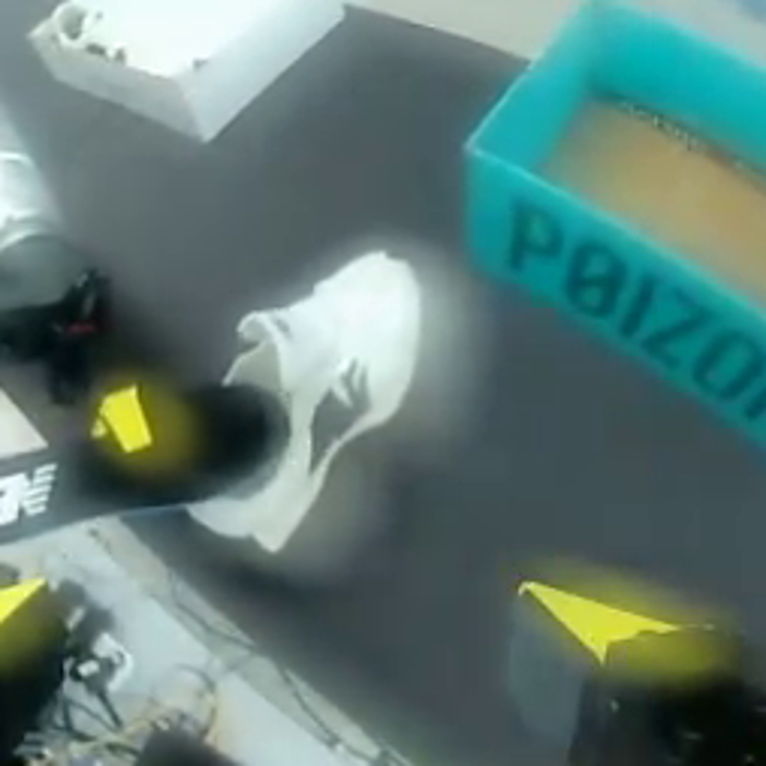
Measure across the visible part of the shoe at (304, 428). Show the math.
True span ≈ 26.0 cm
Edges: (271, 550), (351, 263)
Span in pixels = √((351 - 271)² + (550 - 263)²) = 298 px
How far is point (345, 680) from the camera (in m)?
0.48
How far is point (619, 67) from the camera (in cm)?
58.1
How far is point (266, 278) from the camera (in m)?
0.65
